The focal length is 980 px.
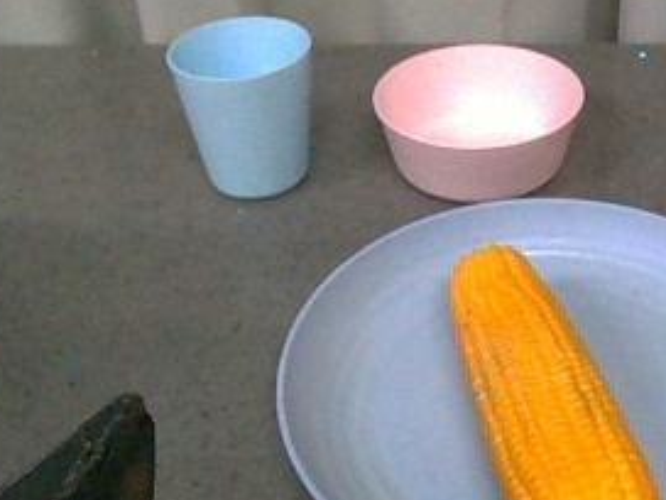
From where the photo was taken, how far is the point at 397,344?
1.462 ft

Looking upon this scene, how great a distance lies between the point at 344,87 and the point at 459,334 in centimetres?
30.2

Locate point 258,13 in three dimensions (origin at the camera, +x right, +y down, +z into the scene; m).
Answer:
(-0.054, -0.175, 0.726)

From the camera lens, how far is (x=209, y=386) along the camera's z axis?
0.447m

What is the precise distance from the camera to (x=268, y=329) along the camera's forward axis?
1.558 feet

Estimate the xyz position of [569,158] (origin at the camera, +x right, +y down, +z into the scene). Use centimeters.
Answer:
(14.3, -5.6, 57.9)

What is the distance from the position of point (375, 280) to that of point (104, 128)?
10.76 inches

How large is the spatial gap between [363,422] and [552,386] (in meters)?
0.086

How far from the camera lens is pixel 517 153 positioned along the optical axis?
20.36 inches

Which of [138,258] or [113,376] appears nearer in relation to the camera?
[113,376]

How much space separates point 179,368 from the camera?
0.459 meters

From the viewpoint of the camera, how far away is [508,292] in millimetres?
412

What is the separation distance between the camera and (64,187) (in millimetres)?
599

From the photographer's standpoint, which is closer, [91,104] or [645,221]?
[645,221]

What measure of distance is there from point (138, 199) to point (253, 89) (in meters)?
0.112

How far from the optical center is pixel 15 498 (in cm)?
8.6

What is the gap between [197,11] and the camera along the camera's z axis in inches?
28.49

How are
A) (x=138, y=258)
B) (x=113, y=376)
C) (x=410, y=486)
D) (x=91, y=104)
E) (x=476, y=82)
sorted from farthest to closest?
(x=91, y=104), (x=476, y=82), (x=138, y=258), (x=113, y=376), (x=410, y=486)

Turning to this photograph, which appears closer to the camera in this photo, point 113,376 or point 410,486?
point 410,486

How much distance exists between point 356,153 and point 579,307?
0.199 meters

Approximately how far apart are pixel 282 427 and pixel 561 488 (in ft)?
0.369

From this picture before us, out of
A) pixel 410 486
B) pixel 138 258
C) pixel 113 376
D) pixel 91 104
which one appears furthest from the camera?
pixel 91 104

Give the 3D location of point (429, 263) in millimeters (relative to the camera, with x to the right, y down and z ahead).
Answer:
(47, 6, 474)
